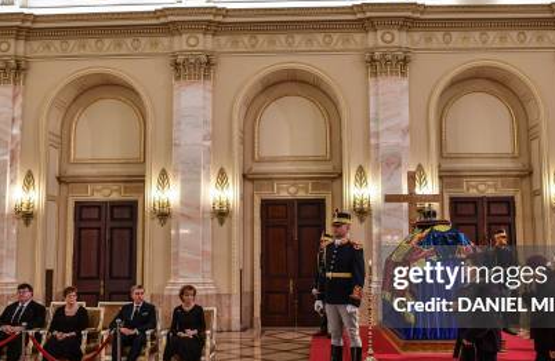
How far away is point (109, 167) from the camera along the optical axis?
13.6 m

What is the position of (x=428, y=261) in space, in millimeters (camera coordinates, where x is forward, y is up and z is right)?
(7329, -1015, 1901)

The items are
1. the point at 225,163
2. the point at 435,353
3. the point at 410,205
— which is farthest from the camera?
the point at 225,163

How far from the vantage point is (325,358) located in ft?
26.2

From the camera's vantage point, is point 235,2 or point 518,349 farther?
point 235,2

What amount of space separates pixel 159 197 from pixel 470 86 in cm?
731

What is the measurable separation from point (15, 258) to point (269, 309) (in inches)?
216

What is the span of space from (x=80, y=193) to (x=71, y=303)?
5839 millimetres

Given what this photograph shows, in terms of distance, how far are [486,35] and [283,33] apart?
4.39m

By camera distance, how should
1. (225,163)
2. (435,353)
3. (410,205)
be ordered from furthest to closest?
(225,163) → (410,205) → (435,353)

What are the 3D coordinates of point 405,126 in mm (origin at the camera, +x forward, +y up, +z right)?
(12340, 1144, 2687)

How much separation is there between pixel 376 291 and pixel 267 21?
20.2 feet

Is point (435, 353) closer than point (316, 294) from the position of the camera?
Yes

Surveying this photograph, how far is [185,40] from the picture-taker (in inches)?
504

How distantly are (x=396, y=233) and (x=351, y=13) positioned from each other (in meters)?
4.79

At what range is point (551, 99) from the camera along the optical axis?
40.8ft

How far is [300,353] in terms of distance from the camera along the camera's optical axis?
31.2ft

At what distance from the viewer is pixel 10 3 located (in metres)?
13.4

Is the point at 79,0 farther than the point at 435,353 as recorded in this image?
Yes

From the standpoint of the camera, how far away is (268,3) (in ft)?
43.1

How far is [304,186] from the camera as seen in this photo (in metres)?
13.3

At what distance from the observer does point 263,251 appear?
43.4 ft

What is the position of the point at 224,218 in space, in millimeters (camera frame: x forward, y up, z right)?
(12468, -802, -1113)
